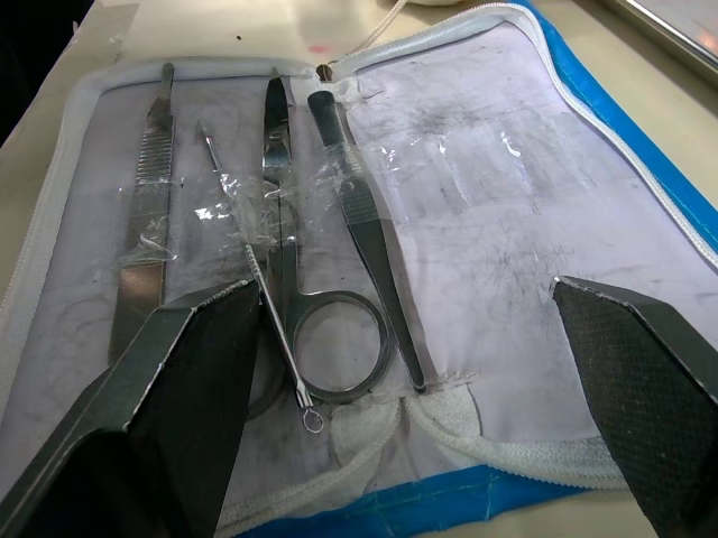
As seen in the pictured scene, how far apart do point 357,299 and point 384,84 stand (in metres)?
0.10

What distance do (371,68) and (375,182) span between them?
2.69 inches

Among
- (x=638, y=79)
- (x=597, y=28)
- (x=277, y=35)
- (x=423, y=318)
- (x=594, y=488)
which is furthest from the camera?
(x=277, y=35)

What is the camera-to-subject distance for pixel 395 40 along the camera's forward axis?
0.599 ft

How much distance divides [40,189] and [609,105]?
188 millimetres

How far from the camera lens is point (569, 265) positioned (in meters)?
0.11

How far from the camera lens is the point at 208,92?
169 mm

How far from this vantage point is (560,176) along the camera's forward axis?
13.2cm

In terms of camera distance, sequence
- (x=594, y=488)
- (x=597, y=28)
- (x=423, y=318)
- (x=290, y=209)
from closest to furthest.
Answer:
(x=594, y=488) → (x=423, y=318) → (x=290, y=209) → (x=597, y=28)

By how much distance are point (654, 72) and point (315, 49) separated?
0.14 meters

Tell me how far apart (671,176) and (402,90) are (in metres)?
0.09

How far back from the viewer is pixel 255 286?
10.3 cm

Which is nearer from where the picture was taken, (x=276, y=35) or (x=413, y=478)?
(x=413, y=478)

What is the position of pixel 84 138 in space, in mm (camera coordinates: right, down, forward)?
(-99, -44, 156)

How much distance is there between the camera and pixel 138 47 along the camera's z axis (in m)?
0.22

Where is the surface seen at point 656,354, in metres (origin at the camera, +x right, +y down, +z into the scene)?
(0.044, 0.014, 0.065)

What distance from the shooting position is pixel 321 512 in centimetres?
8.0

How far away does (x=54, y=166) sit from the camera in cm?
14.4

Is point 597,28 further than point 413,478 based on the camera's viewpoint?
Yes

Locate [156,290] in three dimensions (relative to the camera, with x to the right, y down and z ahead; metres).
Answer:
(-0.052, 0.007, 0.110)

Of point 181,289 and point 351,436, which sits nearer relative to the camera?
point 351,436

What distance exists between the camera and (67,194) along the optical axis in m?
0.14

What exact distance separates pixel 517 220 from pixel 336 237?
50 mm
